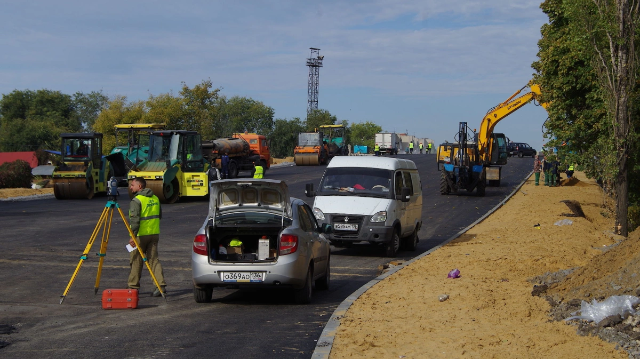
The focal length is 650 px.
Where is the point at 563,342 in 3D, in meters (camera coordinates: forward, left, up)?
(6.59, -2.48, -1.66)

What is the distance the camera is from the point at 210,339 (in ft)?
23.7

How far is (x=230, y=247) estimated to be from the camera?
9820mm

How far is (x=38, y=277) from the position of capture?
11.6 m

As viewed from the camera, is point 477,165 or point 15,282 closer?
point 15,282

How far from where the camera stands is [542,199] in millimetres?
30219

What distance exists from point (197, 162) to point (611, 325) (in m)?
23.3

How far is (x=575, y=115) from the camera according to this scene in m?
21.7

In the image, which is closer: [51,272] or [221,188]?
[221,188]

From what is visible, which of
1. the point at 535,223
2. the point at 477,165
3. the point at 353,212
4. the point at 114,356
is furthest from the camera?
the point at 477,165

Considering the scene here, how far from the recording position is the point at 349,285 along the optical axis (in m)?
11.4

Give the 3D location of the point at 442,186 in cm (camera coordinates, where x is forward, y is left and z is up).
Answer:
(3322, -628, -36)

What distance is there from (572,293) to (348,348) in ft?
11.1

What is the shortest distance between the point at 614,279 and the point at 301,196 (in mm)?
23185

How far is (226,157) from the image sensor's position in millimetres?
37000

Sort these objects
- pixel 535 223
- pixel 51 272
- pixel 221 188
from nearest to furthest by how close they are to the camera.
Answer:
1. pixel 221 188
2. pixel 51 272
3. pixel 535 223

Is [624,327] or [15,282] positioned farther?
[15,282]

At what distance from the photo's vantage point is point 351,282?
11734 millimetres

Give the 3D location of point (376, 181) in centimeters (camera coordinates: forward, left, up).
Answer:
(1550, -135, -4)

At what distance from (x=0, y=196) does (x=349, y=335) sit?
94.4 feet

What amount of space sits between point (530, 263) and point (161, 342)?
7.62 metres

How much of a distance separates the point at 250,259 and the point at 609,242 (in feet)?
37.9

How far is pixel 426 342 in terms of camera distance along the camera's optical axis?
6844 mm
